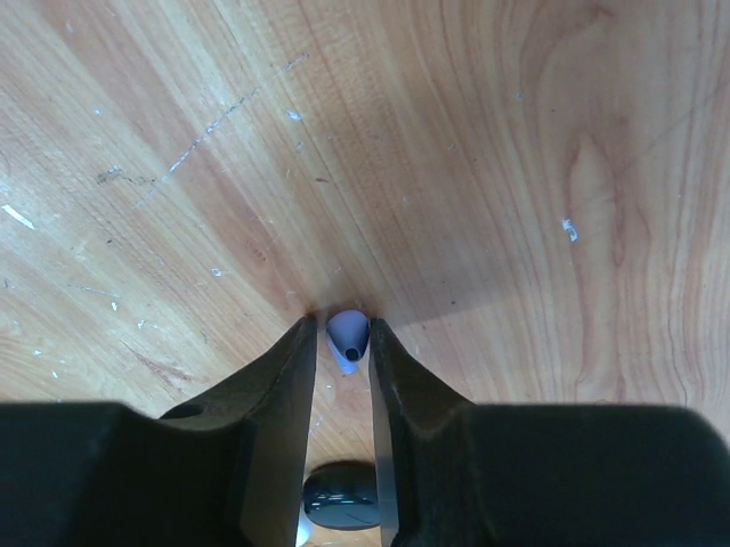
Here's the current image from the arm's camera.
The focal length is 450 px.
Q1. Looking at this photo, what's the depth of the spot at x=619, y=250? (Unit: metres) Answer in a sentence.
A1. The depth of the spot at x=619, y=250 is 0.129 metres.

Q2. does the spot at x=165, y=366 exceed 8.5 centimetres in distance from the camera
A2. Yes.

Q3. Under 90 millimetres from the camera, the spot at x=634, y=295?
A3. No.

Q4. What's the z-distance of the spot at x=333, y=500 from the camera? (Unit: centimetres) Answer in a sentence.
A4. Looking through the camera, the spot at x=333, y=500 is about 21.3 centimetres away.

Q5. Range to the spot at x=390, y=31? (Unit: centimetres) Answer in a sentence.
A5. From the lens, the spot at x=390, y=31 is about 8.9 centimetres away.

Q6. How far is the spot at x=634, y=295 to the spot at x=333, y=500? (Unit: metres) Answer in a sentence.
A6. The spot at x=634, y=295 and the spot at x=333, y=500 sit about 0.161 metres from each other.

